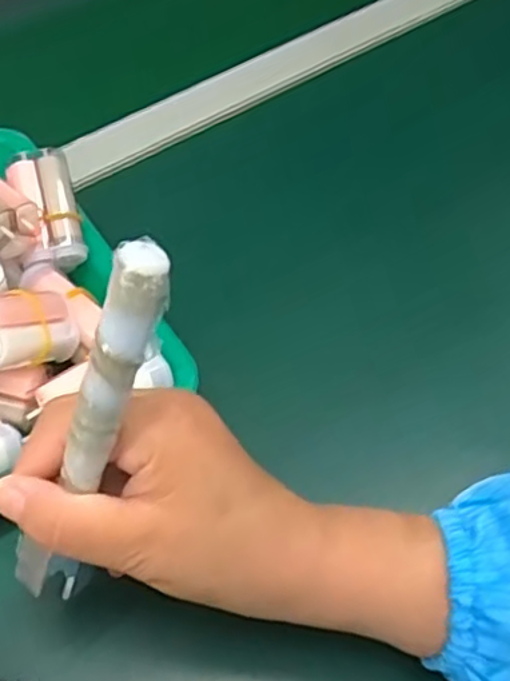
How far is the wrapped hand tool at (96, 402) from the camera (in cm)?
26.5
